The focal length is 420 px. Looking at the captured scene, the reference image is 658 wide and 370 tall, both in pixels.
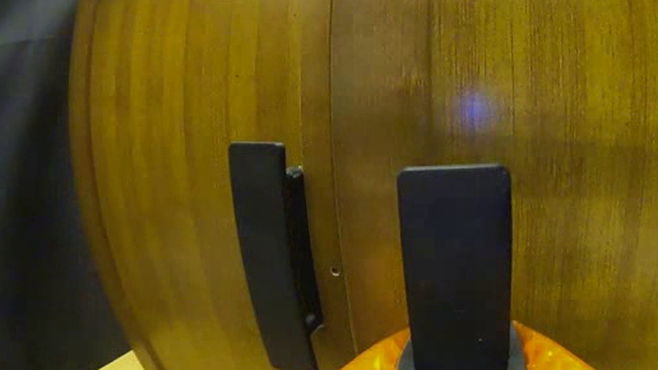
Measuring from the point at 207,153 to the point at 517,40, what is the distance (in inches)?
7.09

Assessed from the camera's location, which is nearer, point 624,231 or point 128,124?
point 624,231

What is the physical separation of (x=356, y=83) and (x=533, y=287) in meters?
0.124

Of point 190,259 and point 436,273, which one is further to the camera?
point 190,259

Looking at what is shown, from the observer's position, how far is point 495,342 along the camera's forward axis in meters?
0.103

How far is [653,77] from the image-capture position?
0.385ft

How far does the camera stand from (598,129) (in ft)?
0.434

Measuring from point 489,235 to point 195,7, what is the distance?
211 millimetres

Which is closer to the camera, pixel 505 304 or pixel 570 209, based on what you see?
pixel 505 304

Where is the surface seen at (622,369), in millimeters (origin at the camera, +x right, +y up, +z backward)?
(142, -117, -153)

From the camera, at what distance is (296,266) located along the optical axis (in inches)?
8.00

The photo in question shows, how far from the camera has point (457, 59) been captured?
0.476 feet

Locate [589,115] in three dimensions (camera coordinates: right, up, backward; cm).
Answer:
(9.9, 3.0, -13.2)

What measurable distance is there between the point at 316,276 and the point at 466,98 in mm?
134

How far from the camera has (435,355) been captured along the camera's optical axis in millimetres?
109

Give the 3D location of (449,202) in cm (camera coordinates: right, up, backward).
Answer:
(3.1, -0.5, -10.4)

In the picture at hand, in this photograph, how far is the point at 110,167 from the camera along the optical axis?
11.22 inches

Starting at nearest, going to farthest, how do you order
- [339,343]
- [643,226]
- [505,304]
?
[505,304], [643,226], [339,343]

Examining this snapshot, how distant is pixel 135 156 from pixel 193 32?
105mm

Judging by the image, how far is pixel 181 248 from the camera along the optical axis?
0.269 m

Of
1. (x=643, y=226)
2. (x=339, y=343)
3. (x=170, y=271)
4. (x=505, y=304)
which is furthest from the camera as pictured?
(x=170, y=271)

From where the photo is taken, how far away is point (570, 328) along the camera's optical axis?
15.7 centimetres

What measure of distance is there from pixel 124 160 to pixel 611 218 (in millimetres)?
301
